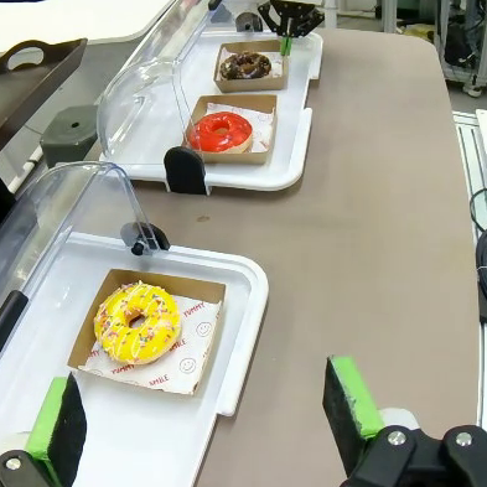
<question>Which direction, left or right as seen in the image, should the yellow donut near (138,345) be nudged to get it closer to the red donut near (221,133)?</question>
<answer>Right.</answer>
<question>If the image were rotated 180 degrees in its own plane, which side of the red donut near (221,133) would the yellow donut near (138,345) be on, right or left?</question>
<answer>Right.</answer>
